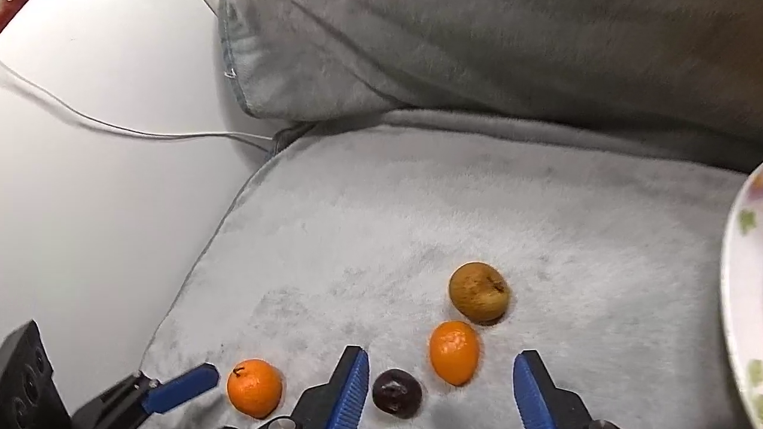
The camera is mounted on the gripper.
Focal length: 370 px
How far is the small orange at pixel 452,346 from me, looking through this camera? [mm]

Roughly 159 mm

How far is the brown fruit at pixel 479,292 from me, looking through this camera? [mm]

Roughly 165 mm

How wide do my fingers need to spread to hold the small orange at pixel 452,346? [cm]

Roughly 2.3 cm

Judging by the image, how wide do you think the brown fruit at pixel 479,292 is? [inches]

Roughly 1.2 in

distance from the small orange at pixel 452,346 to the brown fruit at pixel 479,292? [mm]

Roughly 27 mm

